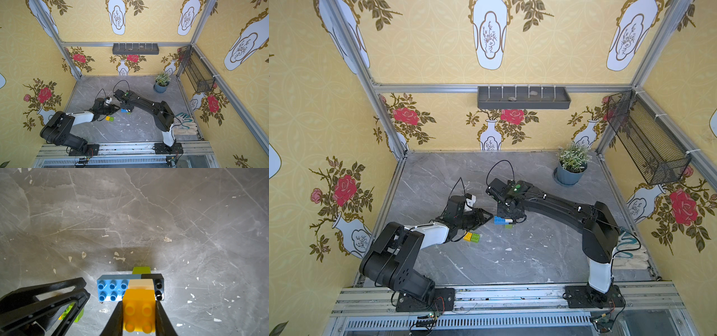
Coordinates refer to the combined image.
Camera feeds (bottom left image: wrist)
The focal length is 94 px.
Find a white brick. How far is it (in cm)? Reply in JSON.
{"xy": [140, 284], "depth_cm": 10.2}
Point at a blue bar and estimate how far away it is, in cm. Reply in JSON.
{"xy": [111, 288], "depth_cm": 13.4}
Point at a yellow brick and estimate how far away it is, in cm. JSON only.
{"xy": [138, 296], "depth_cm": 8.5}
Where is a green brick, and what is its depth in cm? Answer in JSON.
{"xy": [141, 271], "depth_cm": 16.6}
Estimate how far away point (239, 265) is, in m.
0.183
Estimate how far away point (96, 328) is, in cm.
21.2
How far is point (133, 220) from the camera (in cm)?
18.0
